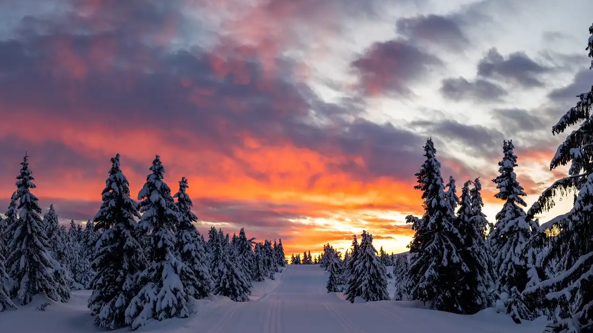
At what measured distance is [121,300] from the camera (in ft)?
88.5

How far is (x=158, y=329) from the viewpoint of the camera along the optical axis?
71.9ft

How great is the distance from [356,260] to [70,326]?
3941 cm

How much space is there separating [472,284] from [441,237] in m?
4.45

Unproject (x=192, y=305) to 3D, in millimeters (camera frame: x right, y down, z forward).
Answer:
(-7293, 9716, 27584)

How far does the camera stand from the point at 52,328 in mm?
28041

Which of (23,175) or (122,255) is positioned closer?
(122,255)

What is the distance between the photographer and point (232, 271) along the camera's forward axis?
5555 centimetres

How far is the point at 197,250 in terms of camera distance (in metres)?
39.8

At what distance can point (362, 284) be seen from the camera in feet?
175

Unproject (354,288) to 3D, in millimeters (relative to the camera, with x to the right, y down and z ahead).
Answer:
(7683, 16687, 55197)

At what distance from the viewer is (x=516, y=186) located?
27544mm

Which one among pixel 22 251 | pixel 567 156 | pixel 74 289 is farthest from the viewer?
pixel 74 289

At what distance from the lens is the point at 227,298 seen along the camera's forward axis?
38114 millimetres

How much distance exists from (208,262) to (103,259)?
5024cm

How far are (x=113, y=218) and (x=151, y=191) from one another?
10.5 feet

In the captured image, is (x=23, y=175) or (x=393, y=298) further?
(x=393, y=298)

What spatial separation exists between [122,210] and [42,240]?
10879 mm

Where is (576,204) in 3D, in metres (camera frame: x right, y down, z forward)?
(9.15, 1.29, 13.96)

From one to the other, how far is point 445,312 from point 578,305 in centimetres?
1356

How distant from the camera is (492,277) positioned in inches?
1370

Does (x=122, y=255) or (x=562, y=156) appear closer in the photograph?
(x=562, y=156)

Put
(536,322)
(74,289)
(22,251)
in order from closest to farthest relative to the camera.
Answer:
1. (536,322)
2. (22,251)
3. (74,289)
